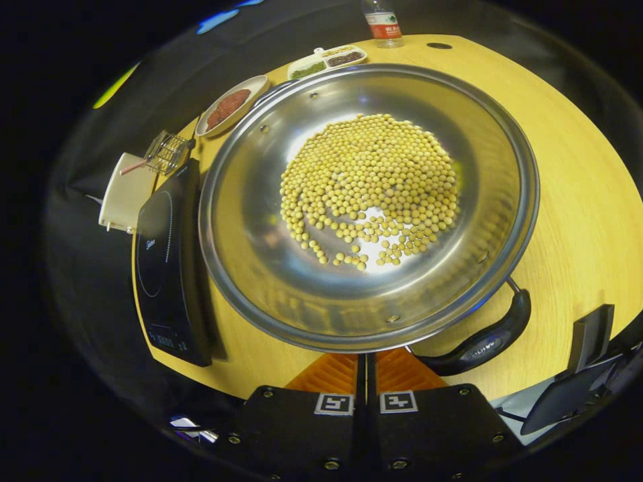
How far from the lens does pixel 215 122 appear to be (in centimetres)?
37.2

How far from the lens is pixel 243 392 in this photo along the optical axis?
0.227m

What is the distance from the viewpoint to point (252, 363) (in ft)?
0.738

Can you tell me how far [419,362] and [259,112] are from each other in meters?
0.279

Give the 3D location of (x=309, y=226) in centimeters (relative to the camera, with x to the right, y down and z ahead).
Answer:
(-1.1, -1.5, 19.6)

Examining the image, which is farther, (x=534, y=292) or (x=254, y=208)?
(x=254, y=208)

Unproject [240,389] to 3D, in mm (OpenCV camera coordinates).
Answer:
(-135, 243, 230)

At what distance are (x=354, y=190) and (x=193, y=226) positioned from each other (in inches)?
9.50

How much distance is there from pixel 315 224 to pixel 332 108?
148 millimetres

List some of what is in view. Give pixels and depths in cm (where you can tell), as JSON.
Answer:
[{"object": "pot", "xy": [246, 221], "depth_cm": 20.4}, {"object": "wire basket", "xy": [165, 152]}, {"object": "black induction cooktop", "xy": [165, 267]}]

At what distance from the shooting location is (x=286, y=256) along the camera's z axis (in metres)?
0.191

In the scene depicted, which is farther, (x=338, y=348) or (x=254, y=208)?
(x=254, y=208)

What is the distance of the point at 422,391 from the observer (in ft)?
0.191

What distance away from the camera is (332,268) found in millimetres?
175

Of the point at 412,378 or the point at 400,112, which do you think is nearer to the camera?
the point at 412,378

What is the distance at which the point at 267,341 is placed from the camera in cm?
21.8

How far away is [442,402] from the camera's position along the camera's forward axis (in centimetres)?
4.8

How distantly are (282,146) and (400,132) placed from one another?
12.5 centimetres
